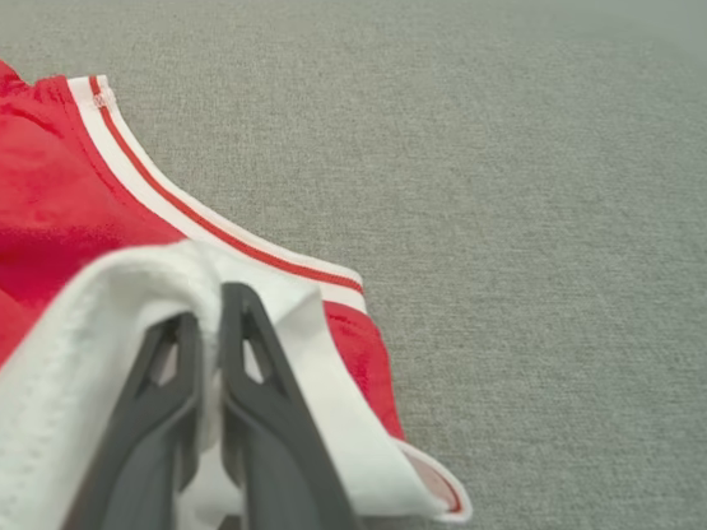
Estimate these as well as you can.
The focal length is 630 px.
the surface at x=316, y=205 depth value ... 0.230 m
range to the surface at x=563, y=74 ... 0.344 m
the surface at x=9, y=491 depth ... 0.074 m
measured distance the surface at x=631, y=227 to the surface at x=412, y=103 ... 0.100 m
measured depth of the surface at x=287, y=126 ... 0.263 m
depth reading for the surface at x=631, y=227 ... 0.261 m
